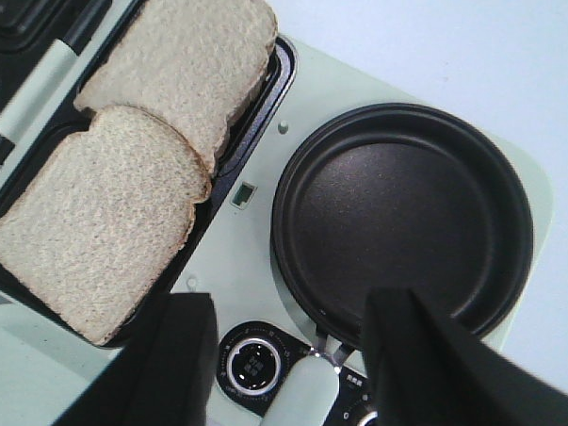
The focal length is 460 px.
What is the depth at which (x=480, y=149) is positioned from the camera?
30.4cm

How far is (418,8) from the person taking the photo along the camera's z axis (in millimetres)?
411

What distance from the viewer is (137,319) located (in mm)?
300

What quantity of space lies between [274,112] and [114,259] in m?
0.146

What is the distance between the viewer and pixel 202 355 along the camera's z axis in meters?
0.097

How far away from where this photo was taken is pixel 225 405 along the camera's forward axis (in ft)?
0.939

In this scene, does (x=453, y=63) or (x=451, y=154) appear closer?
(x=451, y=154)

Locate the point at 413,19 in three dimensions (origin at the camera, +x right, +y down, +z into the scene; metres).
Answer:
(0.114, -0.171, 0.409)

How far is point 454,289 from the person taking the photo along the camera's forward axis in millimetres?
305

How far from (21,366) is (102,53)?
235mm

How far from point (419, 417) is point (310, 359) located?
0.637ft

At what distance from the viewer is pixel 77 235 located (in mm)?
294

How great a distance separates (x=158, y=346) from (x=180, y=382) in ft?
0.046

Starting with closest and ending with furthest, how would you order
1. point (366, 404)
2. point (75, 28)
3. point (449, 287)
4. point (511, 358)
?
point (366, 404)
point (449, 287)
point (75, 28)
point (511, 358)

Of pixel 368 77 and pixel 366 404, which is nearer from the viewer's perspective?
pixel 366 404

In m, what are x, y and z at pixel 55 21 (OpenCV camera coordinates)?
(-0.156, -0.131, 0.314)

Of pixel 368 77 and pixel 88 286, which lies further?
pixel 368 77

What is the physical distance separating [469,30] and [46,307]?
1.311ft

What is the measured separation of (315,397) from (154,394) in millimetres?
190

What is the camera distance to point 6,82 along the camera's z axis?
0.987 feet

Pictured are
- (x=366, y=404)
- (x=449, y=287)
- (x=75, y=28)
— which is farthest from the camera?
(x=75, y=28)

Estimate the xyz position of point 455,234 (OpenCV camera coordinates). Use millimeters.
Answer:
(115, 14, 314)

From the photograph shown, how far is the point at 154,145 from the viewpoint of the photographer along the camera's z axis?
0.295m
